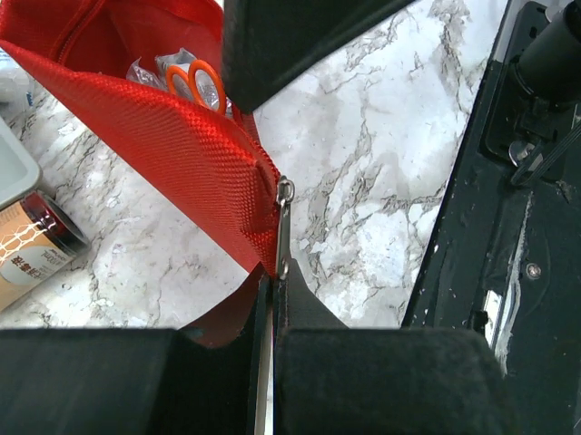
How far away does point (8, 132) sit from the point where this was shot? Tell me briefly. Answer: Estimated at 0.213 metres.
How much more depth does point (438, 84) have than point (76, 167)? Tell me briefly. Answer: Point (438, 84) is farther by 0.069 metres.
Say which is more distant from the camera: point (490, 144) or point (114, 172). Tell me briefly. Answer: I think point (490, 144).
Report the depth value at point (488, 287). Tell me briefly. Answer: 0.258 metres.
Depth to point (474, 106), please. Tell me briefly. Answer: Around 0.316 metres.
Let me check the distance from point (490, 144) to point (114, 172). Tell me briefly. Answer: I get 0.295 metres.
